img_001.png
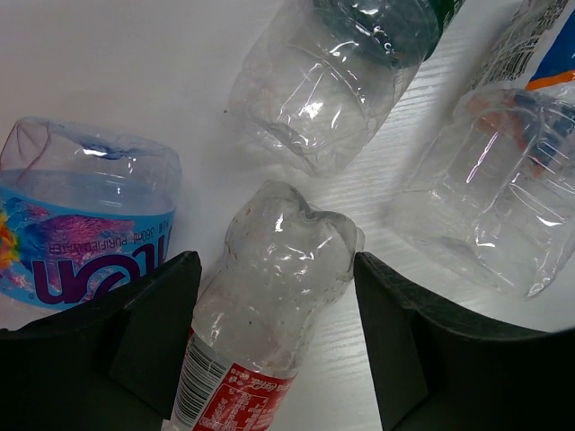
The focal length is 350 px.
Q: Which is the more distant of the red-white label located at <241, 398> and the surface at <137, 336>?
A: the red-white label located at <241, 398>
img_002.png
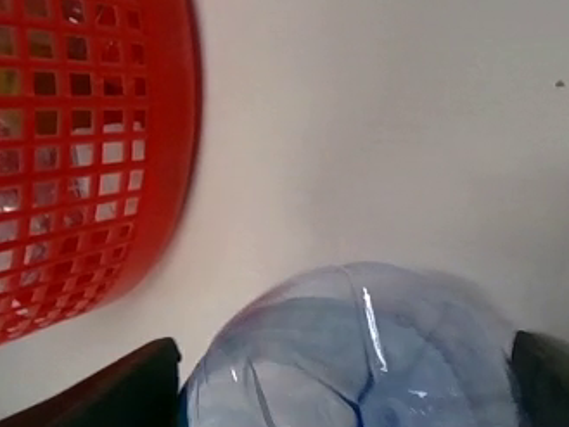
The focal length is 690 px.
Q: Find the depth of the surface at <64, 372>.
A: about 0.321 m
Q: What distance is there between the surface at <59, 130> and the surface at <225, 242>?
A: about 0.059 m
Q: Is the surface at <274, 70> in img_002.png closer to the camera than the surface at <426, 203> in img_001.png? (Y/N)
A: N
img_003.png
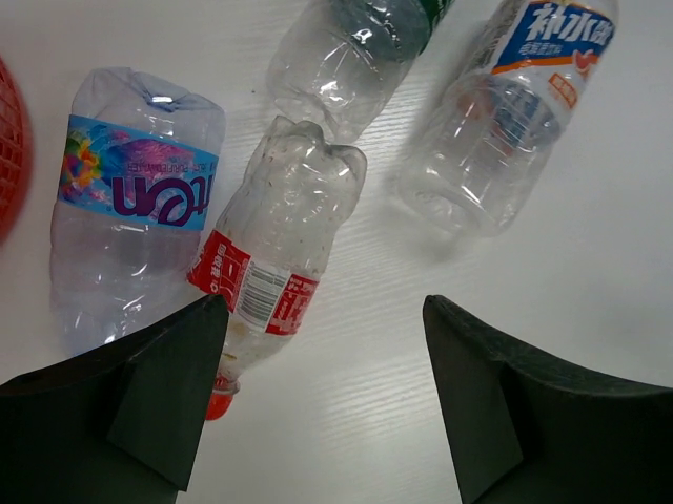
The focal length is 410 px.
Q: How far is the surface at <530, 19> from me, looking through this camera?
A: about 0.218 m
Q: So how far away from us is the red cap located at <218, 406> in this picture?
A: about 0.209 m
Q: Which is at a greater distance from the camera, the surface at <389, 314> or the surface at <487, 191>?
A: the surface at <389, 314>
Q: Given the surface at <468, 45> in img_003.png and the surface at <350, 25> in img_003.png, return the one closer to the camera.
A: the surface at <350, 25> in img_003.png
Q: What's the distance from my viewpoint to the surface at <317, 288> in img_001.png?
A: about 0.142 m
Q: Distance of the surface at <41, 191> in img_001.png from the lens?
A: about 0.118 m
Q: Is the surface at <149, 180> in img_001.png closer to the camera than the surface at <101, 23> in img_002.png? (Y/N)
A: Y
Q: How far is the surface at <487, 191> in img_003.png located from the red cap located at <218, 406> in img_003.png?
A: about 0.177 m
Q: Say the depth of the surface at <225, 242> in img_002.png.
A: about 0.218 m
